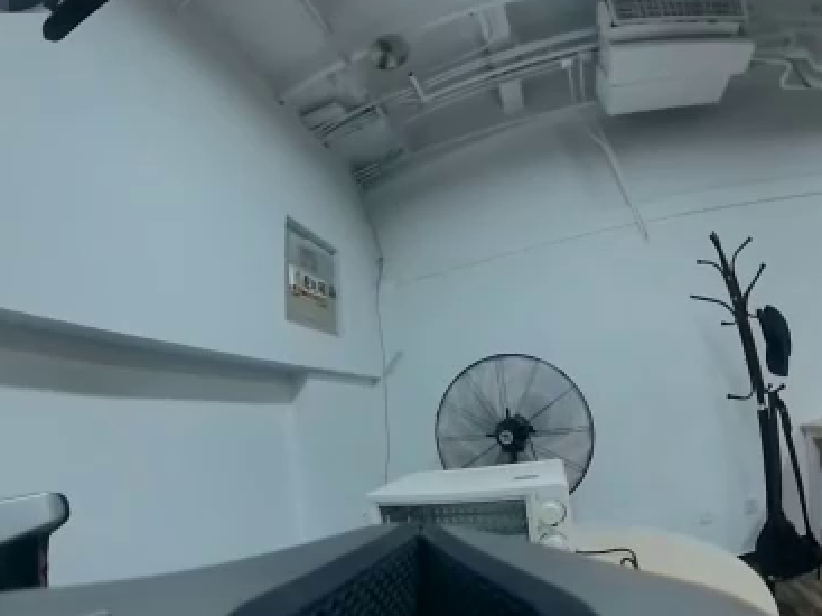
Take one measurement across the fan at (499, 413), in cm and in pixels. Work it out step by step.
Actual span: about 73.9 cm
Opposite edges: (441, 404), (591, 429)
Span in pixels = sqrt((591 - 441)^2 + (429 - 404)^2) = 152 px
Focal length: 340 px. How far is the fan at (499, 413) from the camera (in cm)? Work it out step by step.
Distance = focal length * actual span / span in pixels = 340 * 73.9 / 152 = 165.3 cm
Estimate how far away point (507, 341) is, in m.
2.024
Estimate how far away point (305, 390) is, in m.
1.616
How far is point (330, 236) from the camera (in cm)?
195.1
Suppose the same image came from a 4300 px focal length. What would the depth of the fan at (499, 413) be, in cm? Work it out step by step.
Distance = focal length * actual span / span in pixels = 4300 * 73.9 / 152 = 2090.6 cm
